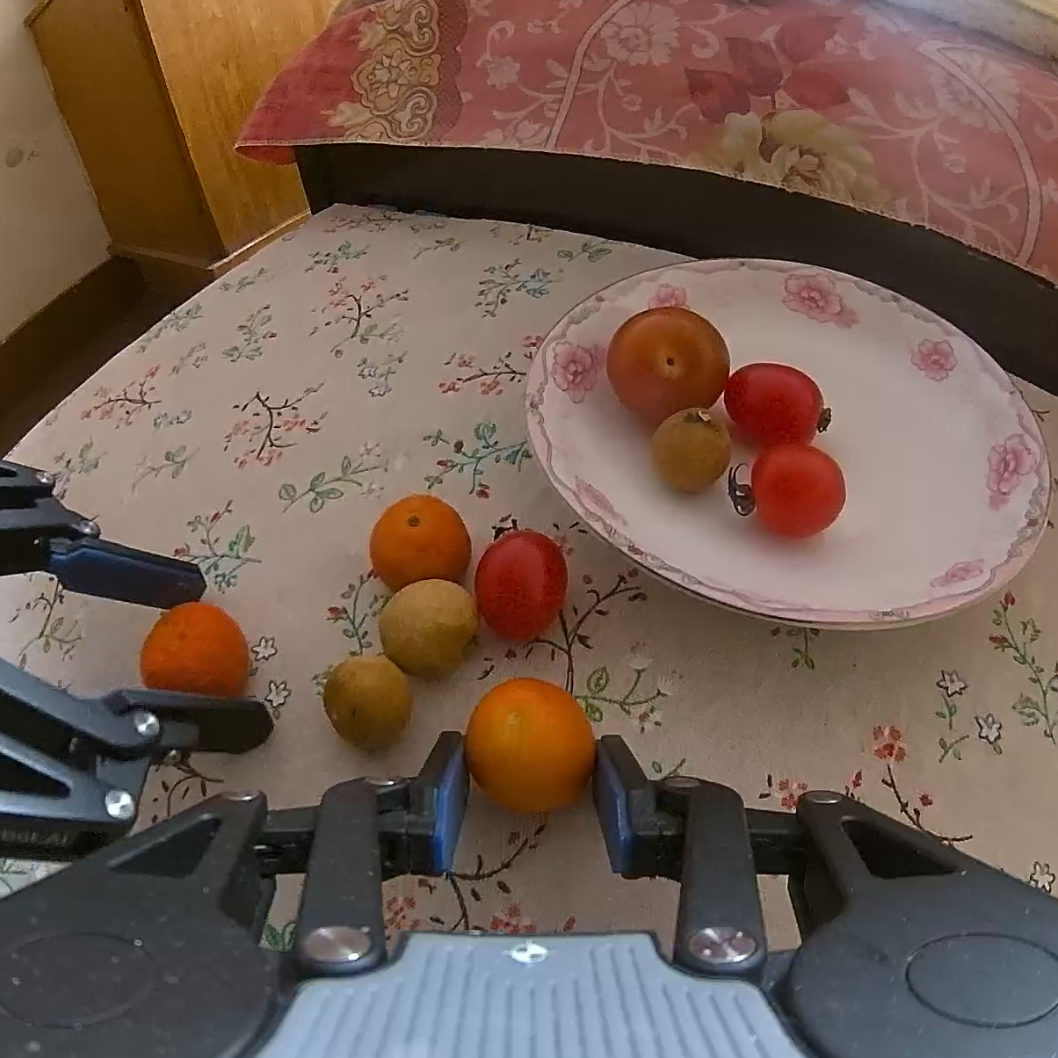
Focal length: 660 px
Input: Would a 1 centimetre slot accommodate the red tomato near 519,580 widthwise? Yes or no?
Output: No
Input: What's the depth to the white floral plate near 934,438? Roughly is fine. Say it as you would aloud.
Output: Twenty centimetres
